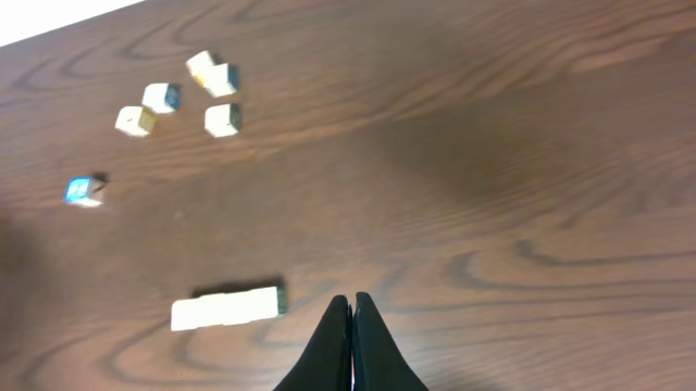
Q: quick check: the surface at x=42, y=154 or the surface at x=290, y=274 closer to cam?
A: The nearer to the camera, of the surface at x=42, y=154 and the surface at x=290, y=274, is the surface at x=290, y=274.
Q: Estimate the true distance between the surface at x=243, y=126 and the surface at x=626, y=192.
A: Going straight from the surface at x=243, y=126 to the surface at x=626, y=192 covers 46.4 cm.
Q: Camera distance of the surface at x=117, y=184?
A: The z-distance from the camera to the surface at x=117, y=184 is 49.3 cm.
Q: How far does the surface at x=626, y=192 lie from the point of view of this shot?
A: The distance between the lens and the surface at x=626, y=192 is 37.4 cm.
Q: What's the z-distance of the surface at x=431, y=226 from the camera?
A: The range from the camera to the surface at x=431, y=226 is 40.1 cm.
Q: What's the depth of the surface at x=243, y=126 in this frame?
A: Along the camera's viewing axis, the surface at x=243, y=126 is 48.5 cm out.
